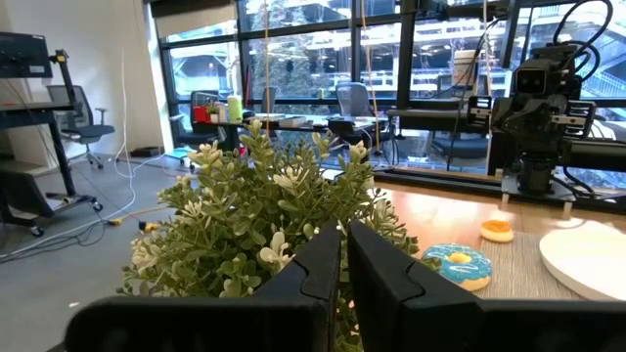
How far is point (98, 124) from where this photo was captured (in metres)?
4.452

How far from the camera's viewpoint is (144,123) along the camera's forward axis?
4.797 m

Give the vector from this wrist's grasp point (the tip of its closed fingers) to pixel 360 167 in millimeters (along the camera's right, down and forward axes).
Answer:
(16, -26, 75)

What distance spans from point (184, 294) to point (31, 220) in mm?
3391

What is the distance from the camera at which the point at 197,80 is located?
447.1 centimetres

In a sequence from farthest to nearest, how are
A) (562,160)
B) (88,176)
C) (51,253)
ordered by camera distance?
(88,176)
(51,253)
(562,160)

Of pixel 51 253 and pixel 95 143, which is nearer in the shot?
pixel 51 253

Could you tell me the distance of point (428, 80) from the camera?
3.166 meters

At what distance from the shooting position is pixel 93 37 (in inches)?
163.94

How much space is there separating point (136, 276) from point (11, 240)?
333.1 centimetres

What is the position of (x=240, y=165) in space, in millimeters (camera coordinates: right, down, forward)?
(-45, -8, 187)

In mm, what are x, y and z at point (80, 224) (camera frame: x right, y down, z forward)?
(-2084, 403, 2777)

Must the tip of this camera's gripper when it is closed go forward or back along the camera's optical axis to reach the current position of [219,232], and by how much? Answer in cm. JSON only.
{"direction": "forward", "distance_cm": 5.5}

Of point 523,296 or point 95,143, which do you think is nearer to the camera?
point 523,296

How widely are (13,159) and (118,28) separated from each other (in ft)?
7.171

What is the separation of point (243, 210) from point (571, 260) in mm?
486

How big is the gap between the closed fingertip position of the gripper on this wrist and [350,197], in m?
0.073

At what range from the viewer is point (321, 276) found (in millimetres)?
66

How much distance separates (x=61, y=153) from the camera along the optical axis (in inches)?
117.02

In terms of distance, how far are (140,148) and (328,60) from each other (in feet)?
10.750

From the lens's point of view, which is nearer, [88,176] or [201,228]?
[201,228]

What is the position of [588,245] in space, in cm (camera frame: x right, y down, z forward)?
(40.3, 9.9, 46.3)

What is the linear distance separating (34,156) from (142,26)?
87.62 inches

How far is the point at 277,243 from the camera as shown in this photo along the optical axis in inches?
5.48

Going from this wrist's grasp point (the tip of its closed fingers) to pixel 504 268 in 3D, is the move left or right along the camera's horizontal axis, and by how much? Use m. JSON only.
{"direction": "right", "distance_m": 0.252}

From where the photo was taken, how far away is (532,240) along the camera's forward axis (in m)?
0.512

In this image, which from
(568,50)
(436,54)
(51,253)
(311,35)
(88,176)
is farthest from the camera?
(88,176)
